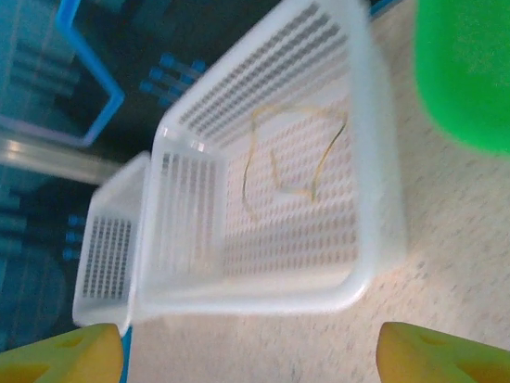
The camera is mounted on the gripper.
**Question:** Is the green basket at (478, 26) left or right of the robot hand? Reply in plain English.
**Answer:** The green basket at (478, 26) lies to the gripper's right.

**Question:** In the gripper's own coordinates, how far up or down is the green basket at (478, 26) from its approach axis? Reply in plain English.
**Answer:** The up/down offset of the green basket at (478, 26) from the tool axis, in gripper coordinates, is 0.074 m up.

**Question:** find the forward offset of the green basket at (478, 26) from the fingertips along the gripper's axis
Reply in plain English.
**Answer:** In the pointing direction, the distance still to close between the jaws and the green basket at (478, 26) is 0.186 m.

